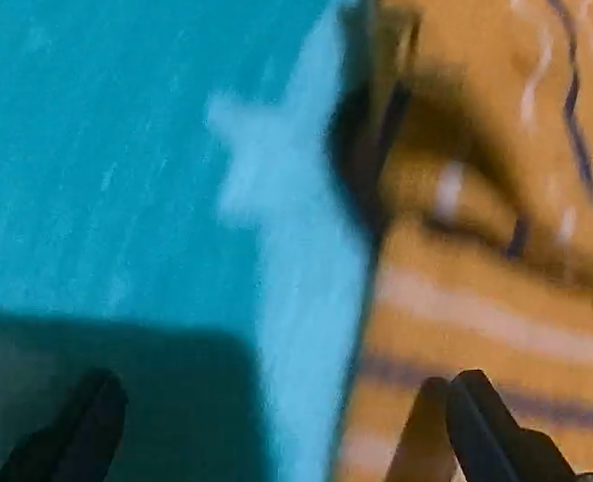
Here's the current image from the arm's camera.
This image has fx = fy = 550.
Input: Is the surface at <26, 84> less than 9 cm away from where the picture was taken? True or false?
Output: False
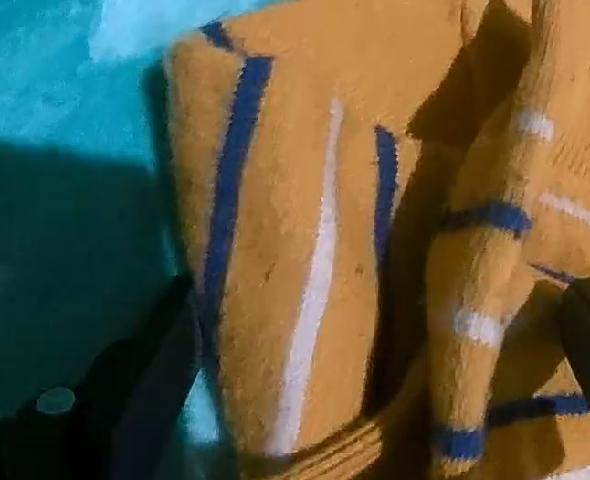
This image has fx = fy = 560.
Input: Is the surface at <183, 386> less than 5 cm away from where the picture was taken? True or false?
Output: False
